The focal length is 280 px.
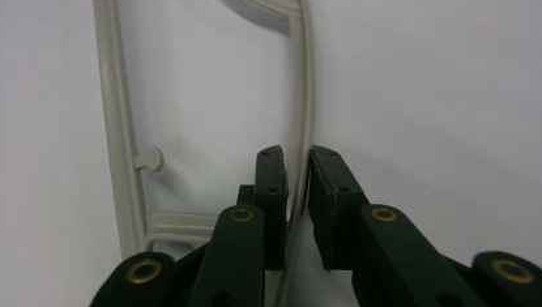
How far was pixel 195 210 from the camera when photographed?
0.11 meters

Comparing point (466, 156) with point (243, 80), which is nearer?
point (466, 156)

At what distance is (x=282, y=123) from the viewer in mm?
121

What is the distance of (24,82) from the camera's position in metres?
0.14

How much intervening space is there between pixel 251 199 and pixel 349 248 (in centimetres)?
2.9

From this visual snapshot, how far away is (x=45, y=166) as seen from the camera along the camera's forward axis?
129mm

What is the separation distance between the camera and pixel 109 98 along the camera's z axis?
123mm

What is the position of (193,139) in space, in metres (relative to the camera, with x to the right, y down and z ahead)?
(-0.034, -0.006, 0.127)

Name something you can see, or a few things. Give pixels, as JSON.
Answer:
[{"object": "hanger", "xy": [299, 94]}]

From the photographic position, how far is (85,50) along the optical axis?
14.8 cm

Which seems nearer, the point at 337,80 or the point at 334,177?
the point at 334,177

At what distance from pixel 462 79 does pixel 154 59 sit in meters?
0.14

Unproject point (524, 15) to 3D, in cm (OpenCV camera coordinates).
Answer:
(11.8, -6.5, 13.1)

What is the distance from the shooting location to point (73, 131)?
0.438 feet

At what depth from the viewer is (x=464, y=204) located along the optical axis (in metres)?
0.11

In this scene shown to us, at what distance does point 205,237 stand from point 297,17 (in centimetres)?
11.0

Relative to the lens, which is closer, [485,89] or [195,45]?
[485,89]

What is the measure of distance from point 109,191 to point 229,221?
7.8cm
